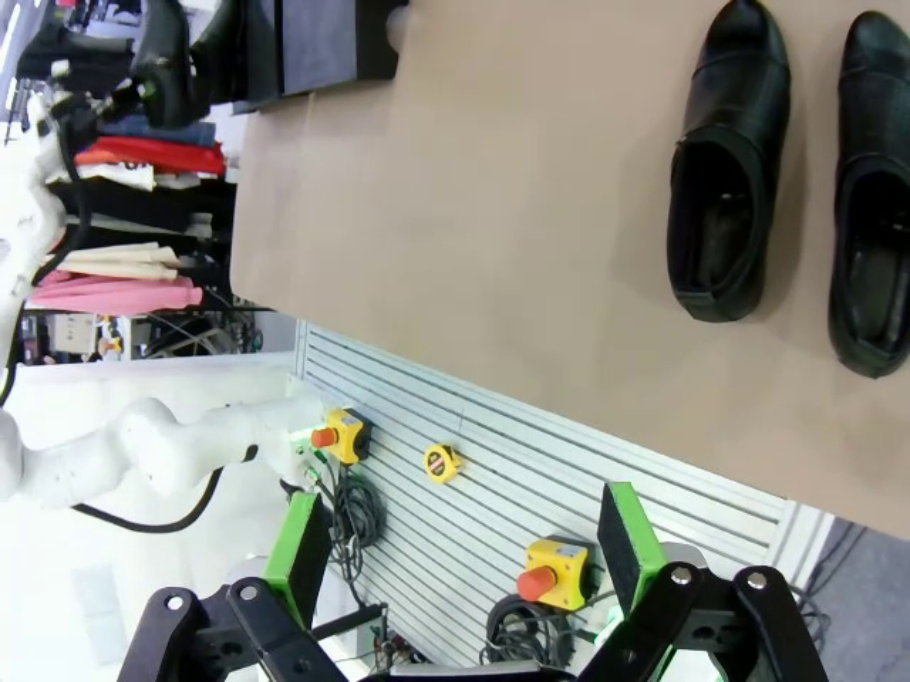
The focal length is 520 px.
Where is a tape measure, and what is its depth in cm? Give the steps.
Position in the image: (441, 458)
Opposite edges: (433, 445), (450, 479)
Span in the image = sqrt((450 - 433)**2 + (479 - 445)**2) = 38 px
Real span ~ 6.0 cm
Depth = focal length * real span / span in the image = 520 * 6.0 / 38 = 82.1 cm
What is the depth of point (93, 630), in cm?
157.6
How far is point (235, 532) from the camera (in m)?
2.169
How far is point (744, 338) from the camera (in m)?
0.371
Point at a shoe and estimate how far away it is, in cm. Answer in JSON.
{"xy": [737, 112], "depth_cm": 28.7}
